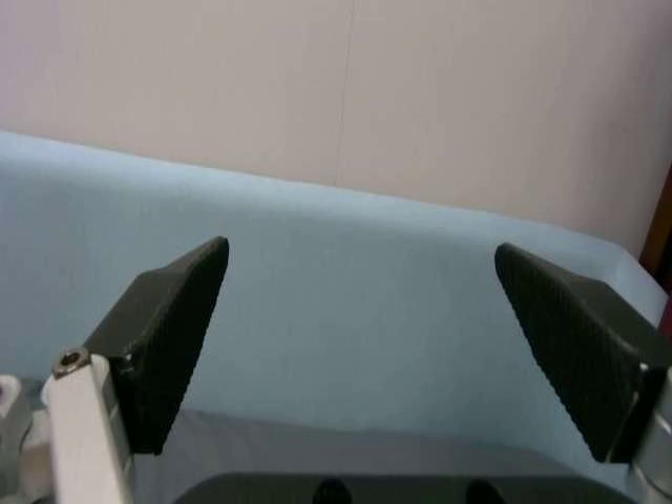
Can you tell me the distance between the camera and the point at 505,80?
0.734 meters

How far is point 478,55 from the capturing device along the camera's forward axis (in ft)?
2.371

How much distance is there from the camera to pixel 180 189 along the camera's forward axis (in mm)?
653

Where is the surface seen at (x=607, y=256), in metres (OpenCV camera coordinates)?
(0.552, 0.001, 0.672)

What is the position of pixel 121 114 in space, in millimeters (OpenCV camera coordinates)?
(-469, -234, 738)

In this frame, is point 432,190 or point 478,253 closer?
point 478,253

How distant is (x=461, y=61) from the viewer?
725 millimetres

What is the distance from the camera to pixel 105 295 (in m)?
0.695

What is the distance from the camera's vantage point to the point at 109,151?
693mm

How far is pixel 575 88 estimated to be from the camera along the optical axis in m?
0.740

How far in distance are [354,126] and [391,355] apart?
1.259ft

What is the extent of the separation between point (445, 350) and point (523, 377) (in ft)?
0.604

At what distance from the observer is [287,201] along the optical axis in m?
0.652

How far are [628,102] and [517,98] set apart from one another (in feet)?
0.838

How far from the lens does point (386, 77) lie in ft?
2.400

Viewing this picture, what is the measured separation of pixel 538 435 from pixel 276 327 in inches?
24.47

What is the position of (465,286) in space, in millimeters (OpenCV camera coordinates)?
(267, 46, 680)

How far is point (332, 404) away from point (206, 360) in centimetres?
27.9

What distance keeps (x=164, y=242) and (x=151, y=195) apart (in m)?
0.071
